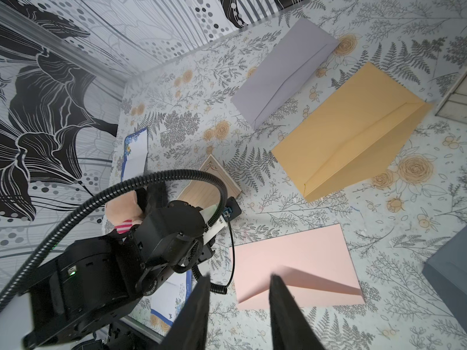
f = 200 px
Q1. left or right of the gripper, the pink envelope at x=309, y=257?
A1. Right.

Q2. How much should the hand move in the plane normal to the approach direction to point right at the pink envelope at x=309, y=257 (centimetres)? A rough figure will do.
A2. Right: 12 centimetres, down: 18 centimetres.

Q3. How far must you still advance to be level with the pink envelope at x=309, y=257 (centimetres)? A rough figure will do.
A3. 18 centimetres.

